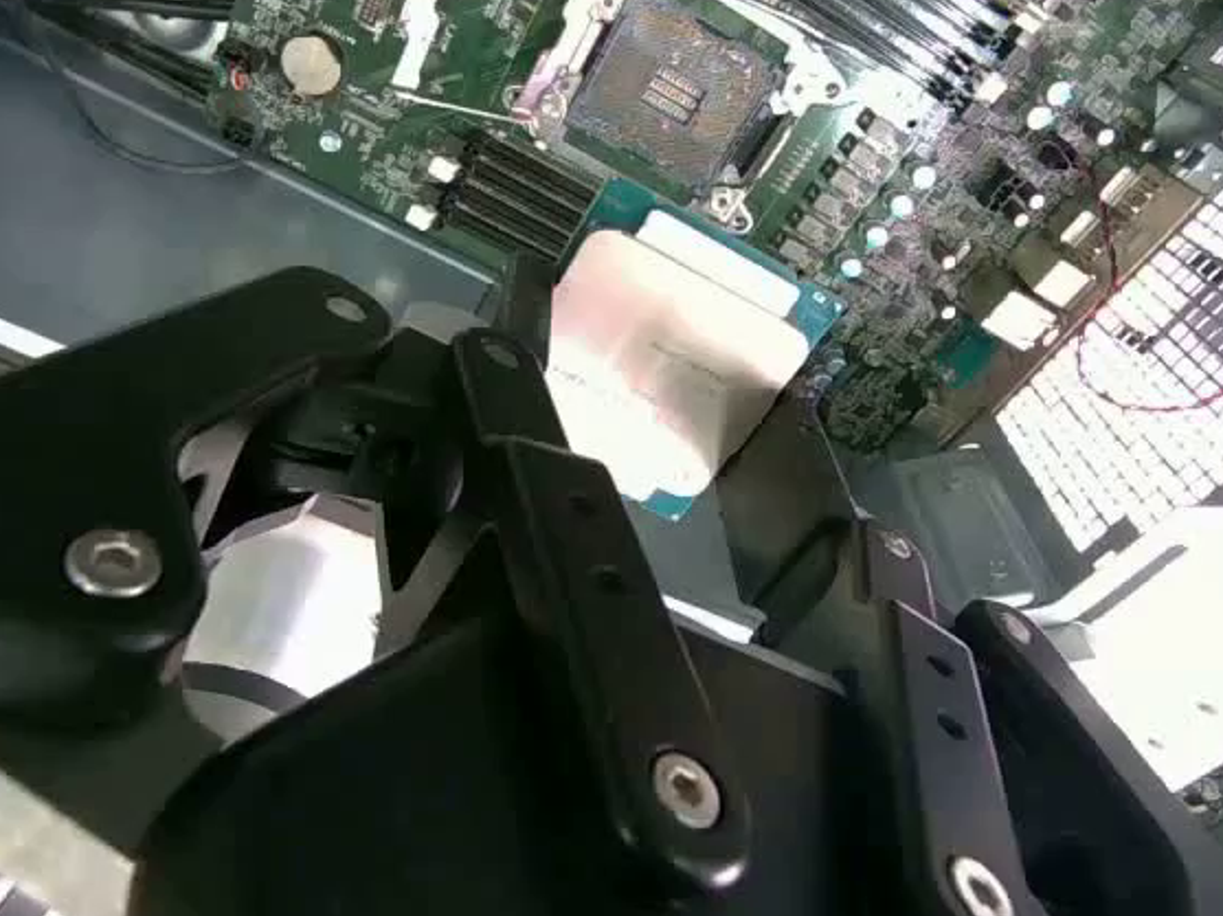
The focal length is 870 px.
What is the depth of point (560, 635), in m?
0.072
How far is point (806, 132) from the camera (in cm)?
30.6
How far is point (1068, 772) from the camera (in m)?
0.095
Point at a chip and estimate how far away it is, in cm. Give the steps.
Pixel: (670, 93)
Endpoints: (599, 53), (745, 129)
Span in the image = sqrt((745 - 599)^2 + (129 - 53)^2) = 165 px
Physical span: about 5.7 cm
Distance = focal length * physical span / span in the image = 870 * 5.7 / 165 = 30.1 cm
